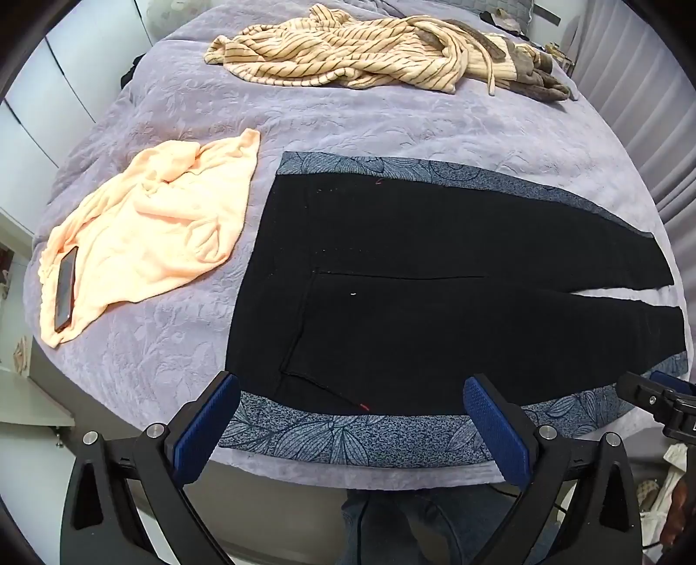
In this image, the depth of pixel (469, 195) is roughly 301 millimeters.
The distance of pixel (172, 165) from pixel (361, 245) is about 339 millimeters.
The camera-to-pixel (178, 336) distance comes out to 256 millimeters.
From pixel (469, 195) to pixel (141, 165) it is 522 millimeters.
